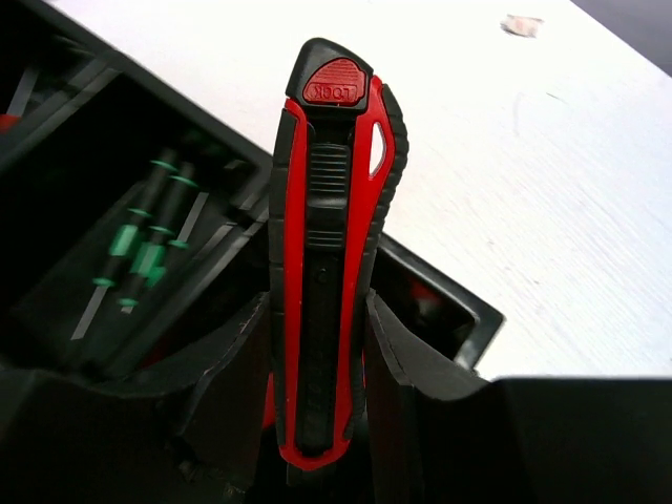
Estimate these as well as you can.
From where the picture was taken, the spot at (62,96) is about 8 inches away.
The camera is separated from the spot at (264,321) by 5 inches.
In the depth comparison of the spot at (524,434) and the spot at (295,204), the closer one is the spot at (524,434).
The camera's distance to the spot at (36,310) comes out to 10 inches.
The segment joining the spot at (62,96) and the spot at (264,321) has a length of 7 inches.
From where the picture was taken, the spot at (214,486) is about 3 inches away.
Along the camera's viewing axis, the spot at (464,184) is 11 inches out.
